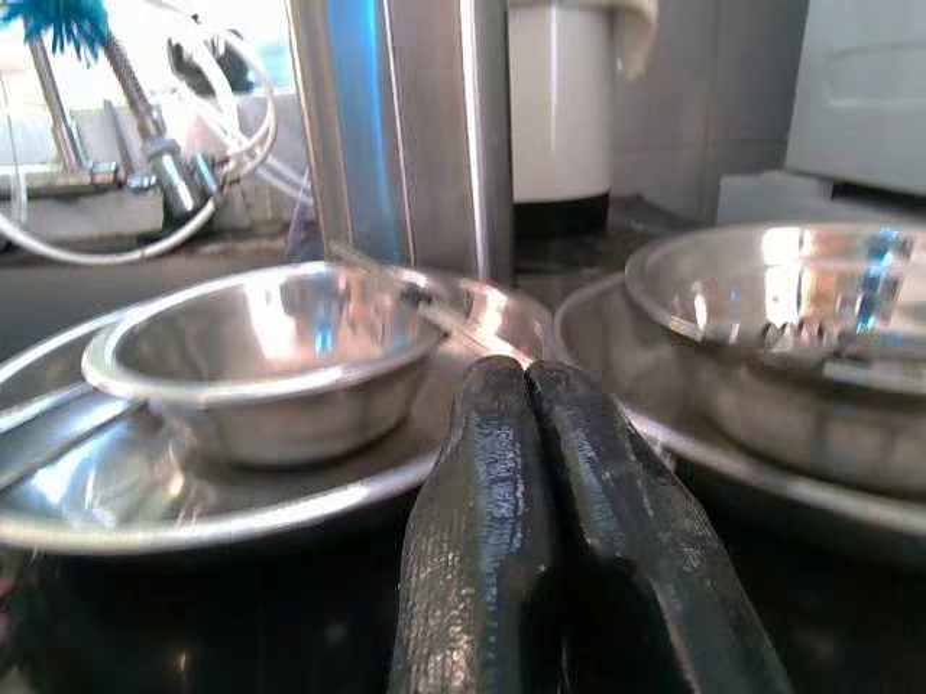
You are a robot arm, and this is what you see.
Question: Any idea how wide the steel bowl at (291, 365) is? No need to be exact.
Answer: 9 centimeters

Question: Of the tall steel knife block at (400, 78) and the steel bowl at (291, 365), which is a longer way from the camera?
Answer: the tall steel knife block

Question: Say how far the steel bowl at (291, 365) is from the tall steel knife block at (400, 78). No need to be exact.
Answer: 15 centimeters

